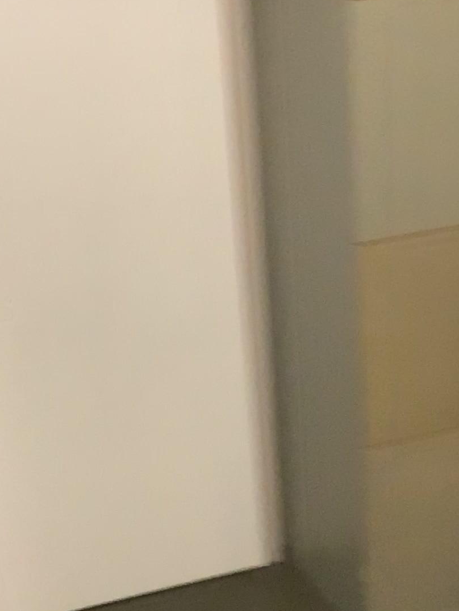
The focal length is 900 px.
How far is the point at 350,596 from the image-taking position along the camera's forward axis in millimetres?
2406

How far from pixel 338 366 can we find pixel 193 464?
67cm

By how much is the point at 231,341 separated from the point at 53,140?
74 centimetres

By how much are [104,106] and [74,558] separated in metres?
1.28

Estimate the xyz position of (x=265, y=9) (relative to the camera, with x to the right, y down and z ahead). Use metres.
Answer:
(0.09, -0.73, 2.34)

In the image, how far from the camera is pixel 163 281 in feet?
8.13

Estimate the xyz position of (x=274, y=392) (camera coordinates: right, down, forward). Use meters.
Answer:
(0.13, 0.25, 2.58)

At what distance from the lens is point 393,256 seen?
2.15 meters

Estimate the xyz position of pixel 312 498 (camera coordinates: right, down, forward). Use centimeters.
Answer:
(23, 53, 248)

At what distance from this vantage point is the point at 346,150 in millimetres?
2166

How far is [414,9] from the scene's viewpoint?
203 cm

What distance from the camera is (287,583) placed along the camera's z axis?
2.66 meters

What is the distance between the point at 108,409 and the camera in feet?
8.27

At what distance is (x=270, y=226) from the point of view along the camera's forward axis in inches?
98.1

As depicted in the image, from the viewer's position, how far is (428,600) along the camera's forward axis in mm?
2362
